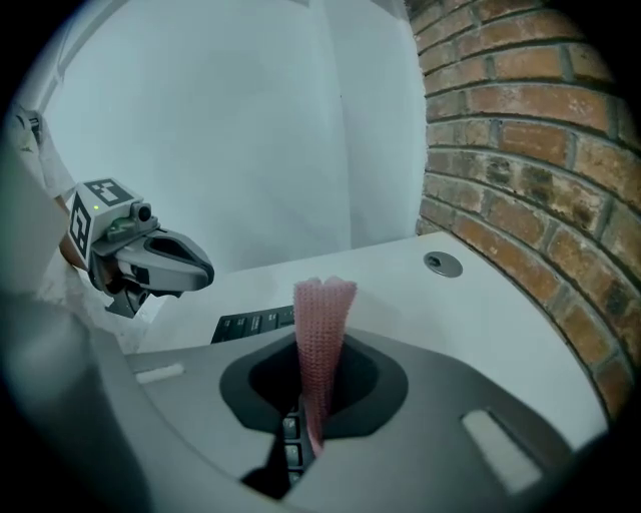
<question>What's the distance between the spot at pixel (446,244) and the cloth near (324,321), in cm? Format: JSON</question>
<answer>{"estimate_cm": 30.4}</answer>
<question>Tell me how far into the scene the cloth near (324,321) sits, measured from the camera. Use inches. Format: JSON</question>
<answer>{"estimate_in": 2.9}</answer>
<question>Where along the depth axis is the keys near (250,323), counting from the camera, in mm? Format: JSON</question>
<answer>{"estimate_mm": 144}</answer>
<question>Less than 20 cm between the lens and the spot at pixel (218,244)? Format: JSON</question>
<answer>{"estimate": false}</answer>
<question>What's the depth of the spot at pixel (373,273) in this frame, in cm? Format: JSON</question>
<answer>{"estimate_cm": 22.0}</answer>
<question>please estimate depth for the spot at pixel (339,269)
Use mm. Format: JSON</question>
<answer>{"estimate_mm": 240}</answer>
